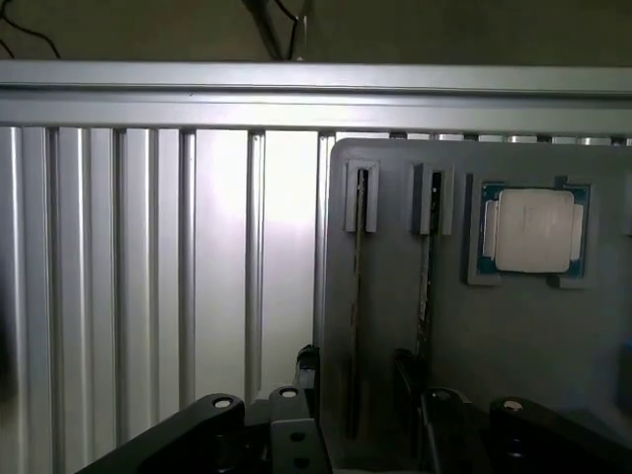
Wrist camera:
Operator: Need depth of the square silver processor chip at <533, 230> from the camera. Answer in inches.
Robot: Looks like 7.6 in.
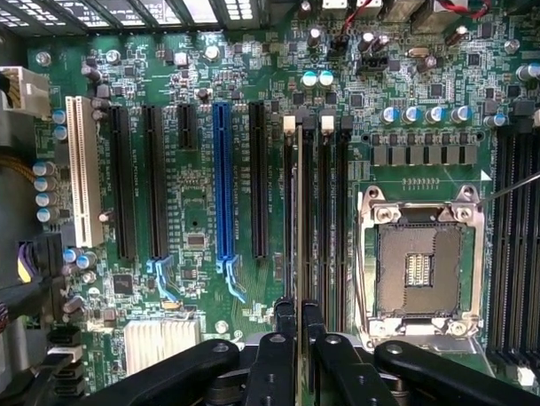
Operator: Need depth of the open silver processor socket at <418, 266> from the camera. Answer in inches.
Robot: Looks like 8.3 in.
